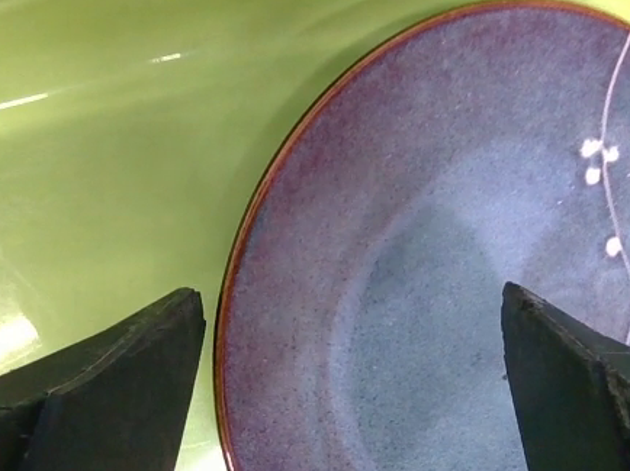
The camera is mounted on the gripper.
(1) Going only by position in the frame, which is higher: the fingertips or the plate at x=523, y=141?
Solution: The plate at x=523, y=141
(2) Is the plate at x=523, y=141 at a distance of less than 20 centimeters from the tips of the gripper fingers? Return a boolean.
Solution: True
